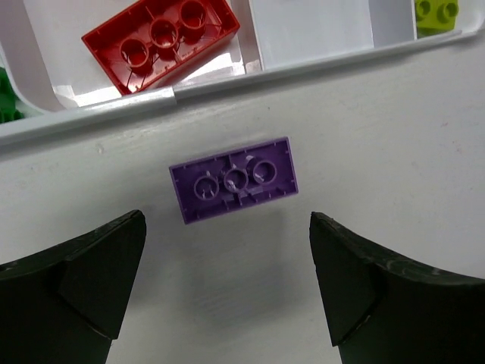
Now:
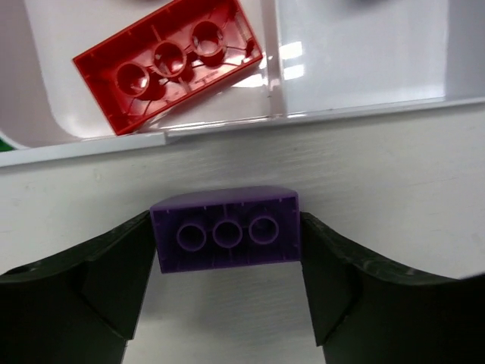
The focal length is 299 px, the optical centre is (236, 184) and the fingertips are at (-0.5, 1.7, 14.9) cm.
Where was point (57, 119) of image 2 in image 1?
[60, 99]
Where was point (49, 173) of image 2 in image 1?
[51, 151]
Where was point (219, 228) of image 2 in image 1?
[228, 177]
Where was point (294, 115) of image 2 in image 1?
[271, 68]
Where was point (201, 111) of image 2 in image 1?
[188, 80]
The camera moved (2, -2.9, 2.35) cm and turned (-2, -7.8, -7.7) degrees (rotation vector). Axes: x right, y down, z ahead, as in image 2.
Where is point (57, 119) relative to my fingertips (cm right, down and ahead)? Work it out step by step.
Same point in image 1: (60, 99)
Lens distortion: small
Corrected for the turn = (60, 99) rotated by (2, 7.8, 7.7) degrees = (122, 74)
Shift in x = 122 - 57 = 65 px
Pixels from centre = 122 - 236 = -114 px
Depth = (focal length * move right - pixels from centre * move ahead) / shift = (299 * 2 - (-114) * 2.35) / 65 = (598 - (-267.9)) / 65 = 865.9 / 65 = 13.3 cm
Right of the camera = (x - centre x) * depth / focal length = (57 - 236) * 13.3 / 299 = -8.0 cm
Down from the camera = (y - centre y) * depth / focal length = (119 - 184) * 13.3 / 299 = -2.9 cm
From the fingertips = (right, down, depth) - fingertips = (-8.0, -2.9, 13.3) - (-0.5, 1.7, 14.9) = (-7.5, -4.6, -1.6) cm
Is that point where the fingertips would close? no
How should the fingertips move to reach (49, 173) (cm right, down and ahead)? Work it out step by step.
Same point in image 1: (51, 151)
Lens distortion: small
Corrected for the turn = (51, 151) rotated by (2, 7.8, 7.7) degrees = (108, 123)
Shift in x = 108 - 49 = 59 px
Pixels from centre = 108 - 236 = -128 px
Depth = (focal length * move right - pixels from centre * move ahead) / shift = (299 * 2 - (-128) * 2.35) / 59 = (598 - (-300.8)) / 59 = 898.8 / 59 = 15.2 cm
Right of the camera: about -9.7 cm
Down from the camera: about -0.6 cm
From the fingertips = (right, down, depth) - fingertips = (-9.7, -0.6, 15.2) - (-0.5, 1.7, 14.9) = (-9.2, -2.3, 0.3) cm
Is that point where the fingertips would close? no
